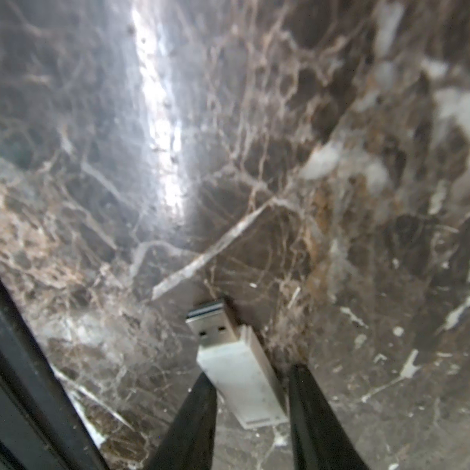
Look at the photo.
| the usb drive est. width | 2.0 centimetres |
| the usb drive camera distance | 8.1 centimetres |
